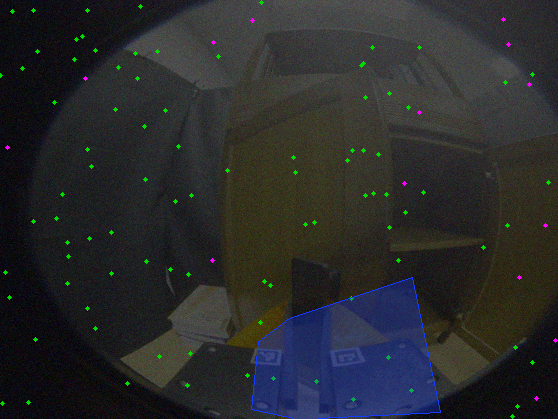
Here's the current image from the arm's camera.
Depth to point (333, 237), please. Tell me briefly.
6.0 inches.
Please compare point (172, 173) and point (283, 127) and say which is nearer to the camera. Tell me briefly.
point (283, 127)
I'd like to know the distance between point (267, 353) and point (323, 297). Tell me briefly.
Approximately 2.1 inches.
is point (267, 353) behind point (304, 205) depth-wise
No.
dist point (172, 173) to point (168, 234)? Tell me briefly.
Around 11.3 inches.
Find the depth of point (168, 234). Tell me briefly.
Its depth is about 27.1 inches.
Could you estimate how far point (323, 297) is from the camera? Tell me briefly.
Approximately 3.9 inches.
